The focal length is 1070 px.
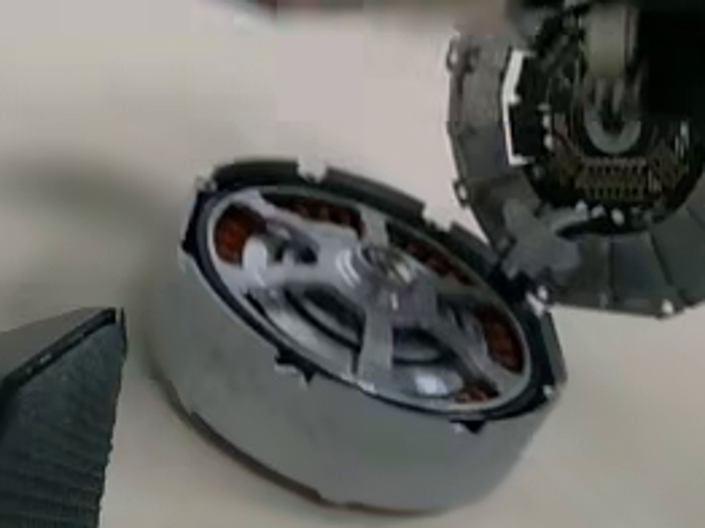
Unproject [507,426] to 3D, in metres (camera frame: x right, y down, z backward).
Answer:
(0.031, 0.032, -0.211)

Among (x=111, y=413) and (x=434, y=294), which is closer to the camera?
(x=111, y=413)

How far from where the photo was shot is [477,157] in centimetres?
24.6

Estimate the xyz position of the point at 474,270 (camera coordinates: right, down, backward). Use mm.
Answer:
(29, 2, -252)

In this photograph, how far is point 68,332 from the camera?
3.67 inches

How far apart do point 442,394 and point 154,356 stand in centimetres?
6.1

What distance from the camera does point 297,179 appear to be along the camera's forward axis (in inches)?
10.01

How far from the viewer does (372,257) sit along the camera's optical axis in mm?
242

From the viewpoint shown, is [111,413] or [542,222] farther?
[542,222]

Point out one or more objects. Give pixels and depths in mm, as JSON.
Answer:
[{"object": "lid", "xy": [647, 181], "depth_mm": 221}, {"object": "motor housing", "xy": [351, 335], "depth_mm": 217}]

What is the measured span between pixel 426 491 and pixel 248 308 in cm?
5.0

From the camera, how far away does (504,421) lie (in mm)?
210

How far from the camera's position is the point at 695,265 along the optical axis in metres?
0.22

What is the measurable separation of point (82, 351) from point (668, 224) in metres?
0.16

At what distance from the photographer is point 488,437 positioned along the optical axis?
0.21 meters

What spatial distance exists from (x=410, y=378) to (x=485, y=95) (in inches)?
2.78

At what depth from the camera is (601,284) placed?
23.7 cm
